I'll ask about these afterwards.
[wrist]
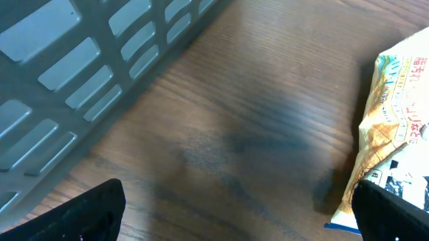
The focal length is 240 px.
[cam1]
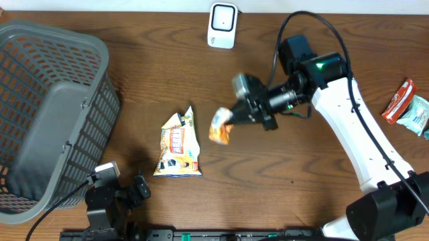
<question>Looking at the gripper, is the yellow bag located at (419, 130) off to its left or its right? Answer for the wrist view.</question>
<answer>Right, judging by the image.</answer>
